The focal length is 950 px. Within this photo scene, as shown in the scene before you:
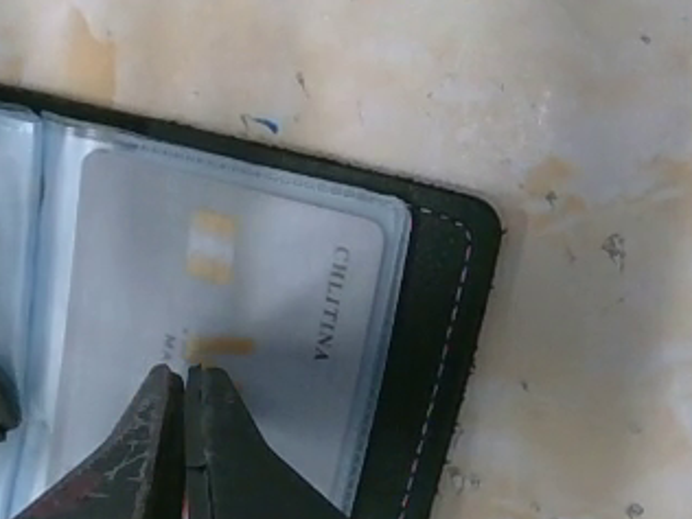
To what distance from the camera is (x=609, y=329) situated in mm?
134

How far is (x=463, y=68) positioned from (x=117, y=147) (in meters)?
0.058

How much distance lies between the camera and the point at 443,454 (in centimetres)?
14.5

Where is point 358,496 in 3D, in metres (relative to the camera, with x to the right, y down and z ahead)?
(0.001, 0.037, 0.150)

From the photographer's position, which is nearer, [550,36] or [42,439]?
[550,36]

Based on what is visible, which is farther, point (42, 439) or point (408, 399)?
point (42, 439)

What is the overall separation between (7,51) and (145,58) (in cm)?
2.9

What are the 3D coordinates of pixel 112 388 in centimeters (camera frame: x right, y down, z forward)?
(-4.1, 2.3, 16.2)

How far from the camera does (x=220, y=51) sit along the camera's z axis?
146 mm

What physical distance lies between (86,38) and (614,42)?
0.272ft

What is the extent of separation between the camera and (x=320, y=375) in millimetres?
148

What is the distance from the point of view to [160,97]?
0.151 metres

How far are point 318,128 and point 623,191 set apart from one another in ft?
0.143

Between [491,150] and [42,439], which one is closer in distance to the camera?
[491,150]

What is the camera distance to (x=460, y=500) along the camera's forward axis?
0.480 feet

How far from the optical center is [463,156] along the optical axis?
0.447ft

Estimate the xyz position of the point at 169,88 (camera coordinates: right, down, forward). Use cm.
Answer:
(-2.9, -2.8, 15.1)

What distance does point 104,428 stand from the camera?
0.164m

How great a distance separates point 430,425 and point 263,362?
28 millimetres

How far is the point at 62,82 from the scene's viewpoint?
0.518ft
